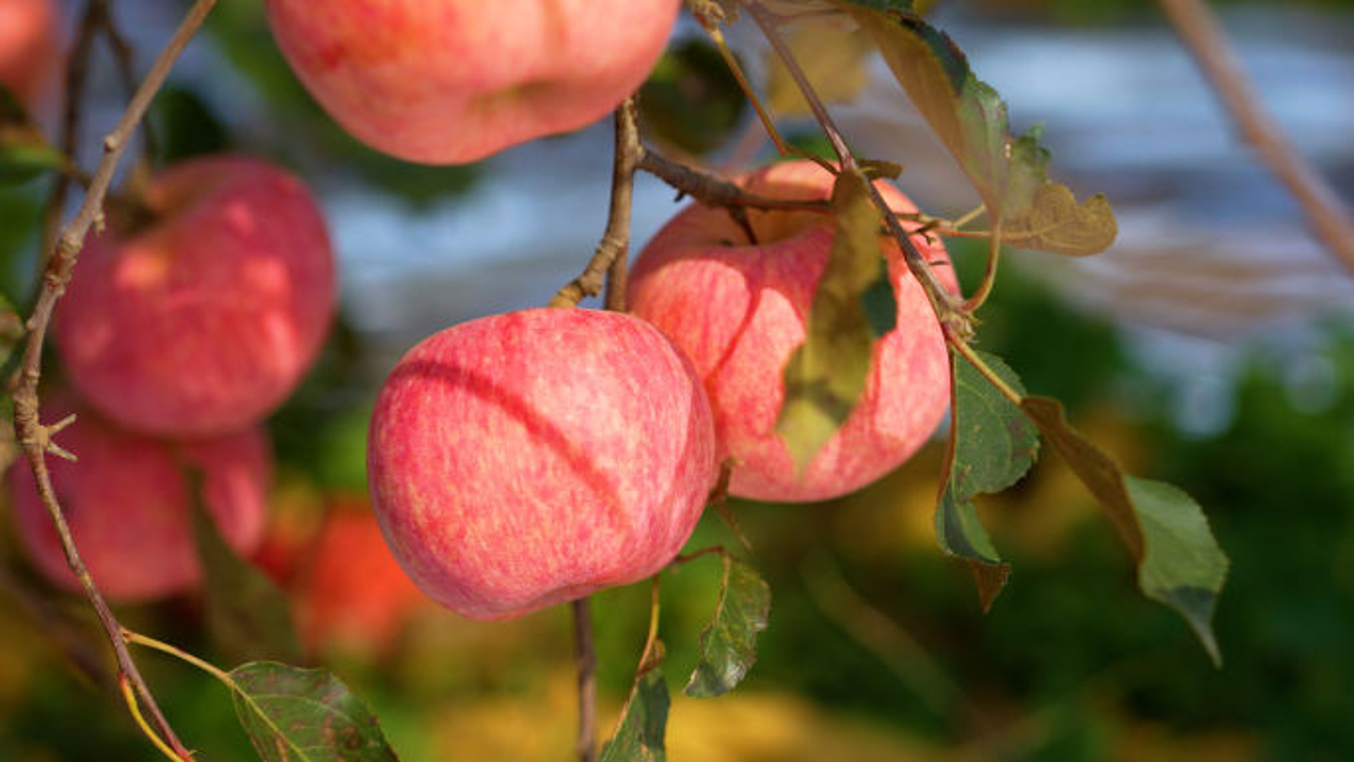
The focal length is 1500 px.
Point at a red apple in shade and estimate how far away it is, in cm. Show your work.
Location: (537, 460)
Opposite edges: (375, 507), (707, 408)
Span in the image = √((707 - 375)² + (507 - 408)²) = 346 px
Physical span ≈ 9.0 cm
Depth = focal length · physical span / span in the image = 1500 · 9.0 / 346 = 39.0 cm
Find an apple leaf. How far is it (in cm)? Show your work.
Location: (832, 331)
Opposite edges: (800, 470), (864, 181)
Span in the image = √((864 - 800)² + (470 - 181)²) = 296 px
Physical span ≈ 6.5 cm
Depth = focal length · physical span / span in the image = 1500 · 6.5 / 296 = 32.9 cm
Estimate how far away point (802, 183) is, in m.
0.46
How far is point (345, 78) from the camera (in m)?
0.34
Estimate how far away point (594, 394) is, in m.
0.39
